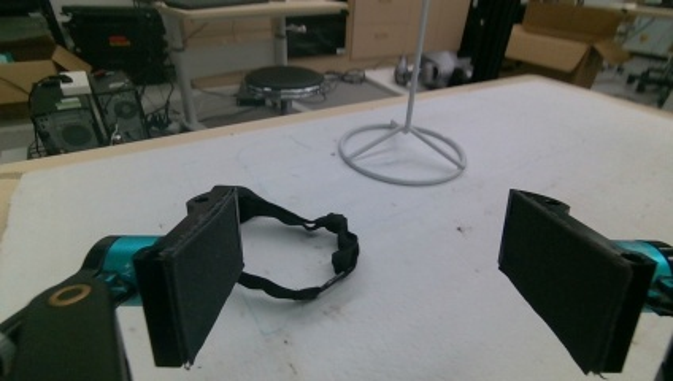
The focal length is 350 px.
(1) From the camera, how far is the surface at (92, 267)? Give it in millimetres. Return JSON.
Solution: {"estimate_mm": 73}
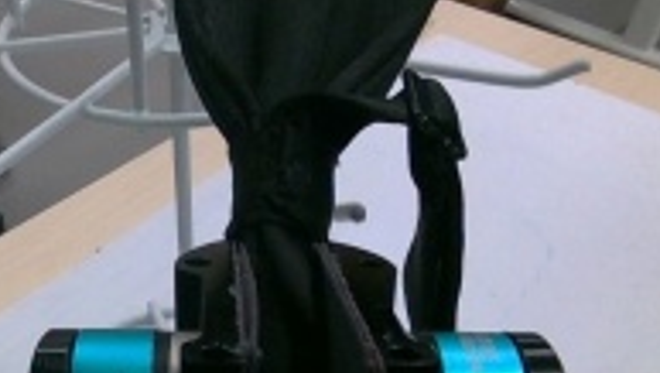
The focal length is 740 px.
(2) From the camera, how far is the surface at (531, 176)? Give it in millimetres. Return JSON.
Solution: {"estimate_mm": 537}
